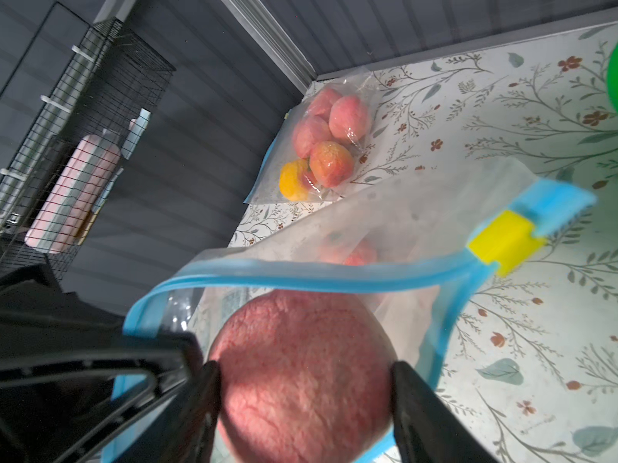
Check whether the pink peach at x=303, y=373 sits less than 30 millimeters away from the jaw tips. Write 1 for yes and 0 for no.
1
